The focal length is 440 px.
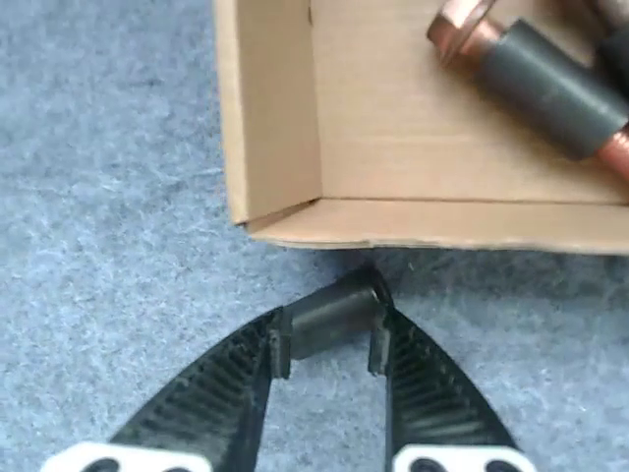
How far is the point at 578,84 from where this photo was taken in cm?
10.2

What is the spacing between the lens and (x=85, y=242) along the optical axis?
166 millimetres

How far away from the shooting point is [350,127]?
0.432ft

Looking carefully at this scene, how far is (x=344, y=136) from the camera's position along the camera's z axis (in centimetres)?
13.3

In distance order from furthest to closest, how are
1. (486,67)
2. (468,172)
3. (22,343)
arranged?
(22,343), (468,172), (486,67)

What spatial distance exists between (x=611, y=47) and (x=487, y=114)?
0.103 ft

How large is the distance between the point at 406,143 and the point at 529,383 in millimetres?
81

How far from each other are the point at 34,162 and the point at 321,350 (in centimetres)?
12.7

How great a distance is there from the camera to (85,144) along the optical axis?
0.158m

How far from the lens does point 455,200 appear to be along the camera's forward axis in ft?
0.420

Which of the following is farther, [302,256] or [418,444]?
[302,256]

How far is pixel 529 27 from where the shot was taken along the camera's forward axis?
10.3 centimetres

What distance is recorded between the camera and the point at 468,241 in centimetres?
8.4

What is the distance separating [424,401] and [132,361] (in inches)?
4.93

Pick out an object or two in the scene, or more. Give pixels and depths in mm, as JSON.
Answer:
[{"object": "empty sleeve", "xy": [332, 314], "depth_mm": 132}]

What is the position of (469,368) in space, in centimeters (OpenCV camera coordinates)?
(4.5, 4.1, 13.8)

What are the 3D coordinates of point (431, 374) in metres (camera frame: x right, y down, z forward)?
(0.024, 0.031, 0.099)

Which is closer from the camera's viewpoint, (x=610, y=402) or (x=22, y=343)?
(x=610, y=402)
